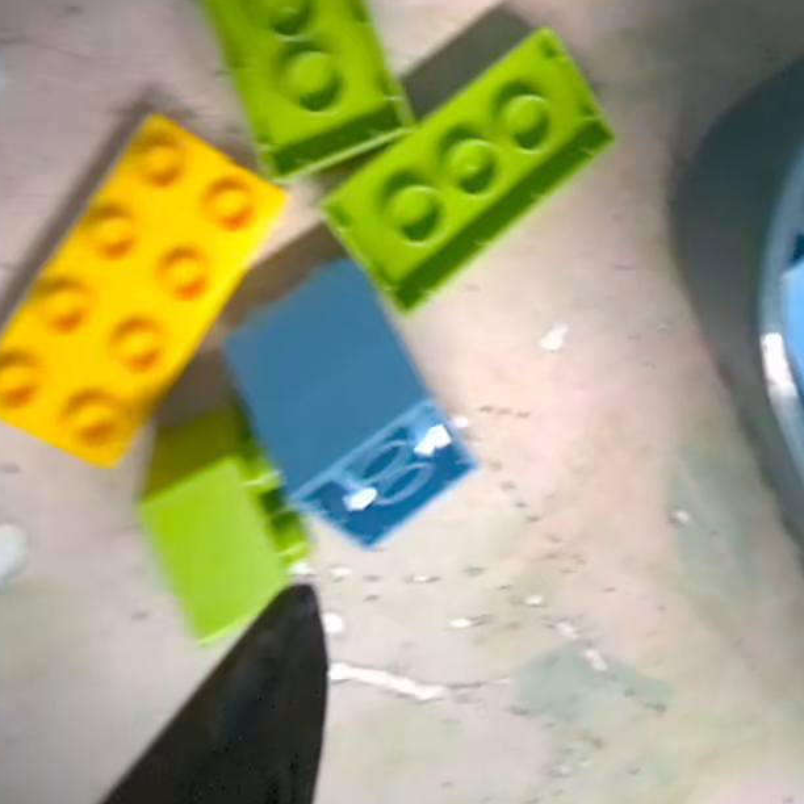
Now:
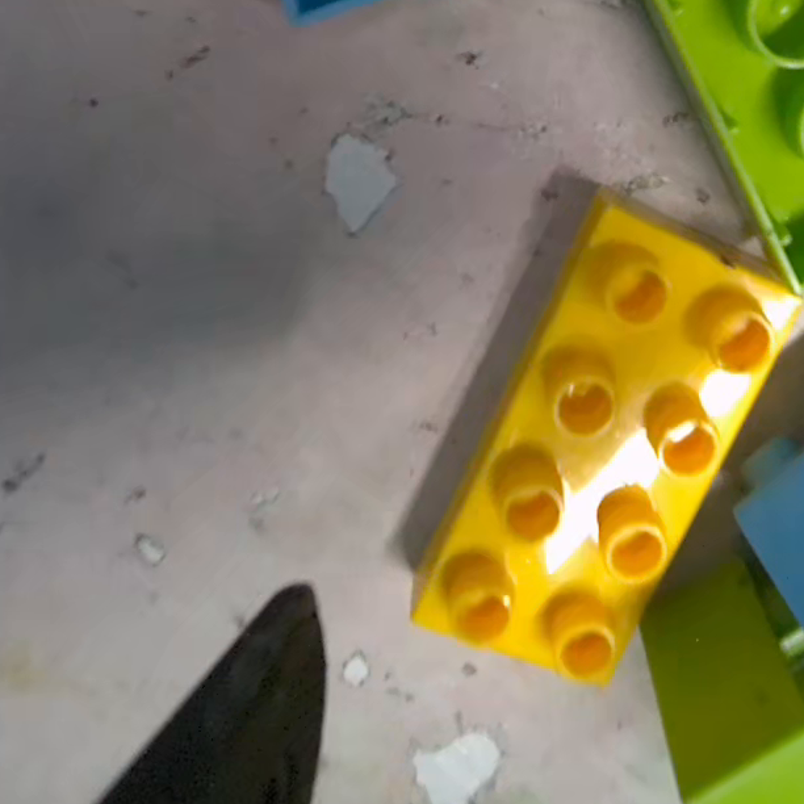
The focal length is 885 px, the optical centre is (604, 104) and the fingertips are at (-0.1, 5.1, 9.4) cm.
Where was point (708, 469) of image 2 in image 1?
[205, 301]
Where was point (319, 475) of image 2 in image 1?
out of view
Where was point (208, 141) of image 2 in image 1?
out of view
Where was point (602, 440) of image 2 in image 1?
[125, 272]
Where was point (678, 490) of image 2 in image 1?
[180, 312]
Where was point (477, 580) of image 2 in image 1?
[17, 371]
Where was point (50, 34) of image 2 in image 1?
out of view
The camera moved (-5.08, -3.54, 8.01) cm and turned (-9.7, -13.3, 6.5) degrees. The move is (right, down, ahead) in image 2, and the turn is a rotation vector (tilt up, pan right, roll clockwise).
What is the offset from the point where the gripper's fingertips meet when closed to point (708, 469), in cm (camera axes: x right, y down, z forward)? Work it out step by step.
In image 1: (205, 301)
Lens distortion: small
Without the rotation = (205, 301) rotated by (9.7, 13.3, -6.5) degrees = (453, 168)
Disparity in y = 168 - 469 = -301 px
Pixels from centre = 168 - 104 = 64 px
Depth = (focal length × move down - pixels from centre × move ahead) / disparity = (885 × (-3.54) - 64 × 8.01) / (-301) = (-3132.9 - 512.64) / (-301) = -3645.54 / (-301) = 12.1 cm
Right of the camera ≈ 1.4 cm
Down from the camera ≈ 4.6 cm
Offset = (right, down, depth) - fingertips = (1.4, 4.6, 12.1) - (-0.1, 5.1, 9.4) = (1.5, -0.5, 2.7) cm
Between the fingers? no
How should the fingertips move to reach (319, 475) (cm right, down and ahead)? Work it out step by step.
In image 1: out of view, so can't triangulate
Depth ≈ 13.0 cm
Right of the camera ≈ -4.2 cm
Down from the camera ≈ 5.0 cm
Offset = (right, down, depth) - fingertips = (-4.2, 5.0, 13.0) - (-0.1, 5.1, 9.4) = (-4.1, -0.1, 3.6) cm
Between the fingers? no
